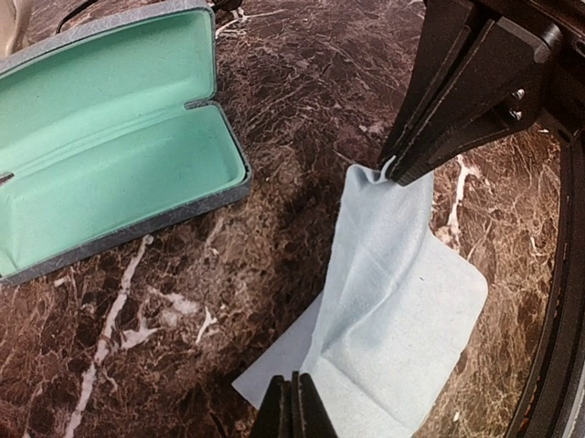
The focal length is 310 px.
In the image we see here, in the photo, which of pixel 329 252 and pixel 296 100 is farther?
pixel 296 100

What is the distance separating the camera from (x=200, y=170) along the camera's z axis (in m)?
0.17

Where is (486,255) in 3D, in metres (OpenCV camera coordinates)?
(0.126, 0.022, 0.168)

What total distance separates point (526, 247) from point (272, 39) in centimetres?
25.7

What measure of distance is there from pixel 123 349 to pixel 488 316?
19.8 cm

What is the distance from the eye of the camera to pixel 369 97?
0.21 metres

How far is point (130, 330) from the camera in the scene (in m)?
0.13

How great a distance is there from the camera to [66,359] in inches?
4.83

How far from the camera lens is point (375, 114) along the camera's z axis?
207mm

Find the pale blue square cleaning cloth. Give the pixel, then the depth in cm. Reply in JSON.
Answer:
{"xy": [402, 292], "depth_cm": 15.2}

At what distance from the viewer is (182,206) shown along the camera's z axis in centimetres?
14.6

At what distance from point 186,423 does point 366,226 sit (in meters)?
0.13

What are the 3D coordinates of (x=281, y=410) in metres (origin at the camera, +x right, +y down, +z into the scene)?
(-0.001, 0.048, 0.070)

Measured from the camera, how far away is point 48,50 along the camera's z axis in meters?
0.10

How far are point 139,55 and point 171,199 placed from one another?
83 mm

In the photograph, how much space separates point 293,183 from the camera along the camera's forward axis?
17.7cm

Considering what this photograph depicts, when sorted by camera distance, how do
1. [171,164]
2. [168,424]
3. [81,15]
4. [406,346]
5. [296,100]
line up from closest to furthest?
[168,424] < [406,346] < [171,164] < [296,100] < [81,15]
